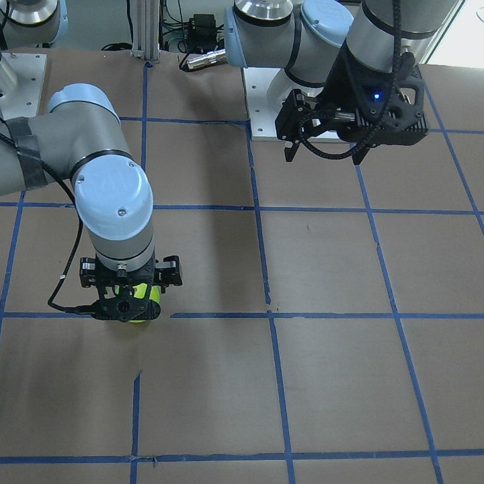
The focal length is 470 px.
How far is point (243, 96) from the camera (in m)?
1.14
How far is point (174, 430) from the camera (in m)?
0.76
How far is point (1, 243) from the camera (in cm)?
91.2
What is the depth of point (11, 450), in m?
0.73
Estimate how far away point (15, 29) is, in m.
0.93
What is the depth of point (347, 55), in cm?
47.0
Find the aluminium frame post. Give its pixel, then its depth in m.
(146, 13), 1.087 m
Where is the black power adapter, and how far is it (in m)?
(204, 24), 2.218 m
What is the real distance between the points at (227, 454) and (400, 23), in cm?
63.4
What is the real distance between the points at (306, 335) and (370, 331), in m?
0.12
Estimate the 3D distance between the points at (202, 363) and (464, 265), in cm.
57.2
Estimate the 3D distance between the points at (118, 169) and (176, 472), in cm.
49.9
